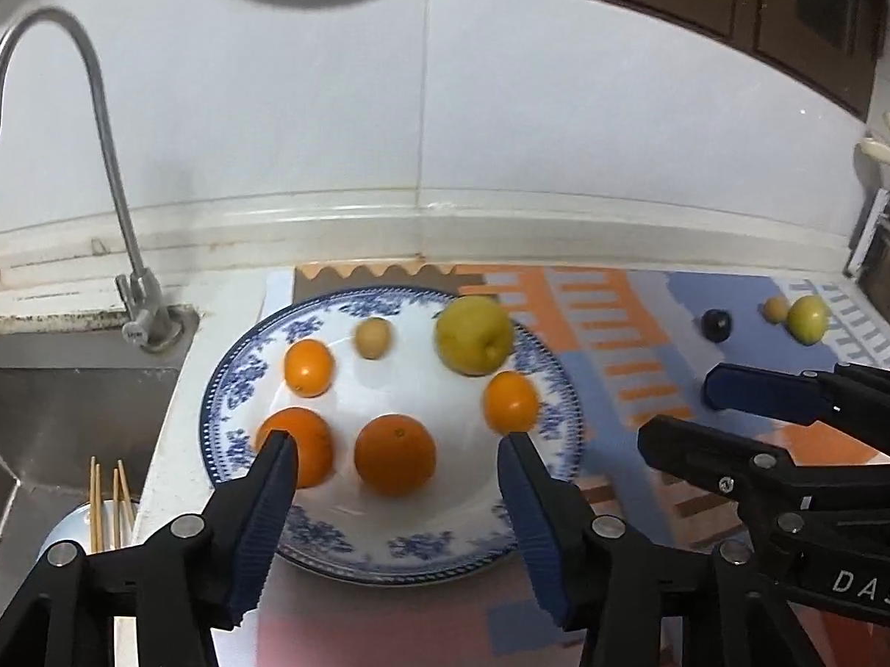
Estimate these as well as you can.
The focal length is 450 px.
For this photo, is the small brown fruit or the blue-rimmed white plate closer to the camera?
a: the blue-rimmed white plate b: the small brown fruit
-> a: the blue-rimmed white plate
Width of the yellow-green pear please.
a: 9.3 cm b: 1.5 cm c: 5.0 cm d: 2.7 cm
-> c: 5.0 cm
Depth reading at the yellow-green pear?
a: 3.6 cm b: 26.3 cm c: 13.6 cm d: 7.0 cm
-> b: 26.3 cm
